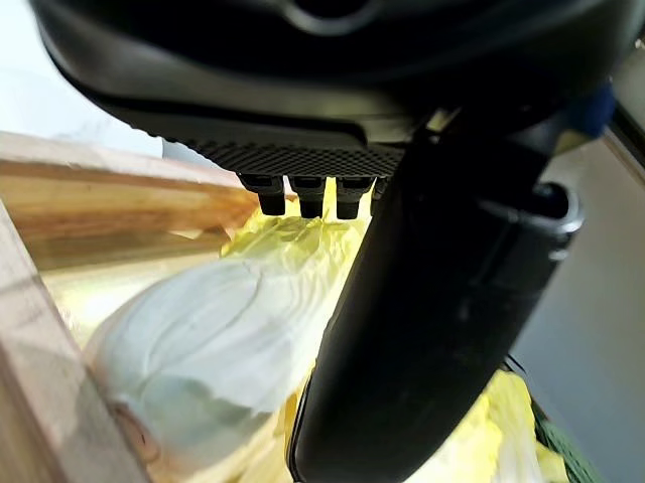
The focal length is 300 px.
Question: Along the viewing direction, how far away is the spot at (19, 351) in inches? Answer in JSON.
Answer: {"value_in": 2.8}

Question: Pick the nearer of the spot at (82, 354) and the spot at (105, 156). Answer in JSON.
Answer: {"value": "spot at (82, 354)"}

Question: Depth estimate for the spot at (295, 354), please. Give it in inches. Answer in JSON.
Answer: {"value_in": 5.0}

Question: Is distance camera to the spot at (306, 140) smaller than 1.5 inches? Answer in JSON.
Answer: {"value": false}

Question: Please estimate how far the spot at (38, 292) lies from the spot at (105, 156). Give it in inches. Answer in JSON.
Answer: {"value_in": 2.6}

